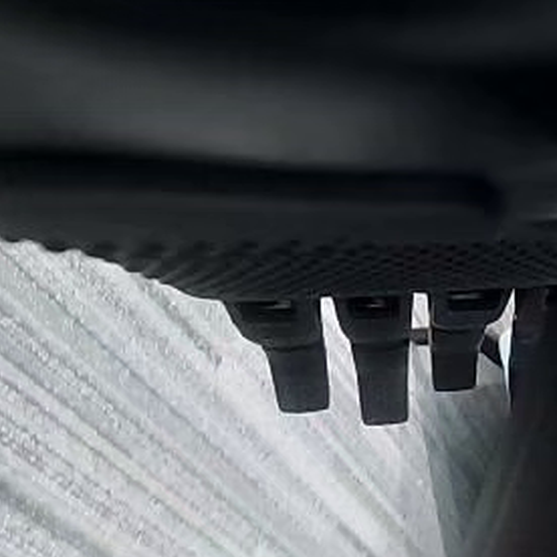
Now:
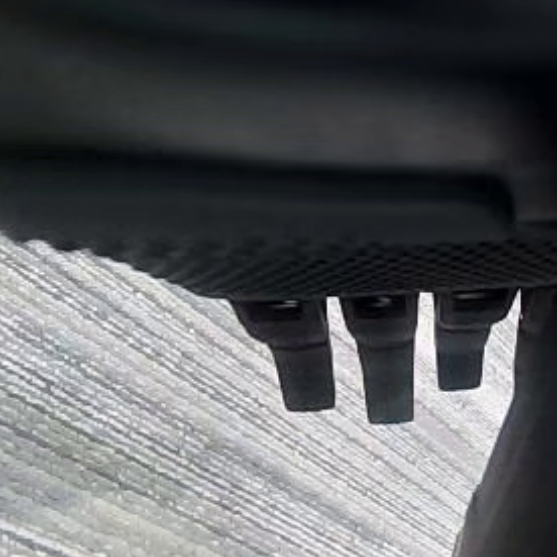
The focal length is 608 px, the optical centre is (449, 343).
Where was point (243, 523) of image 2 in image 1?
out of view
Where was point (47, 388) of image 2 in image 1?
out of view
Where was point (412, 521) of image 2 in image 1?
out of view
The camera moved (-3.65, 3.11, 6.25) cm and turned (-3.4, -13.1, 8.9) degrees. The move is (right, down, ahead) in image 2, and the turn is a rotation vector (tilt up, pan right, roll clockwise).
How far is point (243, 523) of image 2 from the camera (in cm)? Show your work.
Same point in image 1: out of view, so can't triangulate
Estimated depth: about 28.5 cm
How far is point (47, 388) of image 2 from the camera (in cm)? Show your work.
Same point in image 1: out of view, so can't triangulate
Estimated depth: about 23.3 cm
